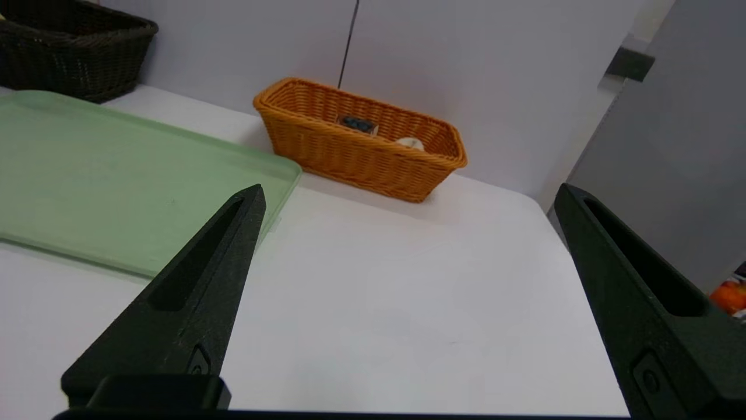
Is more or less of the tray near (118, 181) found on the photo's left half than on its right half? more
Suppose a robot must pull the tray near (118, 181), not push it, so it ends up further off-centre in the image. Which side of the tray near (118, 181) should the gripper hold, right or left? left
